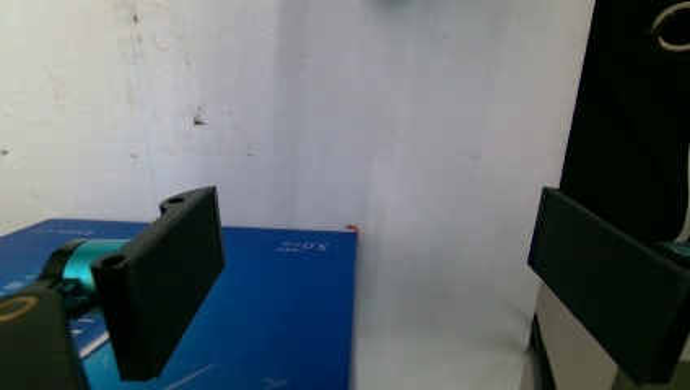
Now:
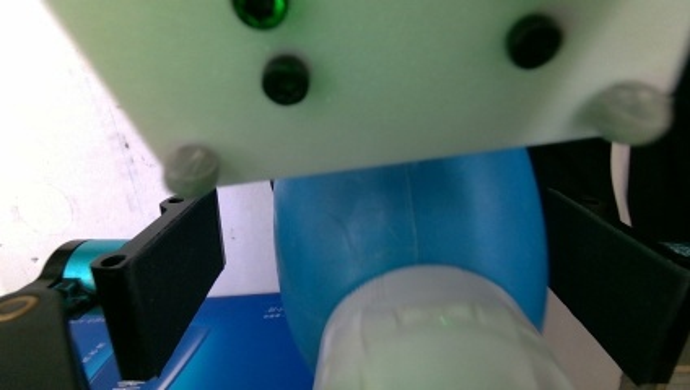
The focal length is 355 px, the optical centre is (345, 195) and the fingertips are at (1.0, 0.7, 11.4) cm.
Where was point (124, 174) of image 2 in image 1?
[127, 56]
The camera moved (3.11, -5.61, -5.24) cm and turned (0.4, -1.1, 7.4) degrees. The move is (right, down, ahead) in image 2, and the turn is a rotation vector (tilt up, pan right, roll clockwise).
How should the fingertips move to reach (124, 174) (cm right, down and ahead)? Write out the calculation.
Match in image 1: (127, 56)
Lens distortion: small
Without the rotation = (127, 56) rotated by (-0.4, 1.1, -7.4) degrees = (121, 89)
Parallax in y = 89 - 174 = -85 px
Pixels from centre = 89 - 195 = -106 px
Depth = (focal length * move down - pixels from centre * move ahead) / parallax = (355 * (-5.61) - (-106) * (-5.24)) / (-85) = (-1991.55 - 555.44) / (-85) = -2546.99 / (-85) = 30.0 cm
Right of the camera ≈ -18.9 cm
Down from the camera ≈ -1.8 cm
Offset = (right, down, depth) - fingertips = (-18.9, -1.8, 30.0) - (1.0, 0.7, 11.4) = (-19.9, -2.5, 18.6) cm
Between the fingers? no
